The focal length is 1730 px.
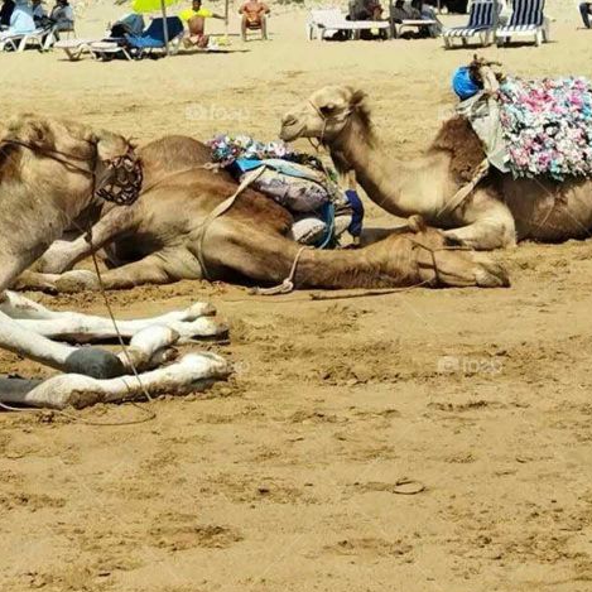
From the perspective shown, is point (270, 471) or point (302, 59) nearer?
point (270, 471)

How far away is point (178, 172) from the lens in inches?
411

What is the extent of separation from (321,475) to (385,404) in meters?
1.11

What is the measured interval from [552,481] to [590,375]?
1674 millimetres

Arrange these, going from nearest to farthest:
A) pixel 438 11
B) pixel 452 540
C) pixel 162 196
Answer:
1. pixel 452 540
2. pixel 162 196
3. pixel 438 11

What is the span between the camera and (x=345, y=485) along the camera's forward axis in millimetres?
6740

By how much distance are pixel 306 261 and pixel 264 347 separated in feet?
4.13

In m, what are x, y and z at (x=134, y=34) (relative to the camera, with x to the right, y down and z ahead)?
(-3.07, -4.97, 32.83)

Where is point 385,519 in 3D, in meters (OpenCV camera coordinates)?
(0.33, 0.82, 6.35)

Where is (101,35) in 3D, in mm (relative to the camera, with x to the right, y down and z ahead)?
(-4575, -6122, 40602)

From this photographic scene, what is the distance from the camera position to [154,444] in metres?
7.32

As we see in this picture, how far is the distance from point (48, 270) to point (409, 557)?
16.2 ft

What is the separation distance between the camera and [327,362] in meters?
8.71

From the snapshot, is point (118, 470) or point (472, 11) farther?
point (472, 11)

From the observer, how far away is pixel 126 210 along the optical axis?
1031 cm

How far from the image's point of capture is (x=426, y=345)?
898 cm

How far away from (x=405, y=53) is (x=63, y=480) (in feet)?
83.9

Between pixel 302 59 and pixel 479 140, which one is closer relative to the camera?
pixel 479 140

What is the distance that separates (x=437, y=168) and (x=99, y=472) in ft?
15.8

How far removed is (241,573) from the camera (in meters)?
5.85

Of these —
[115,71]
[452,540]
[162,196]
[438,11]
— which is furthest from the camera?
[438,11]

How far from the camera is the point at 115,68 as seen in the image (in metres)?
30.3

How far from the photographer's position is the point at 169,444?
24.0 feet
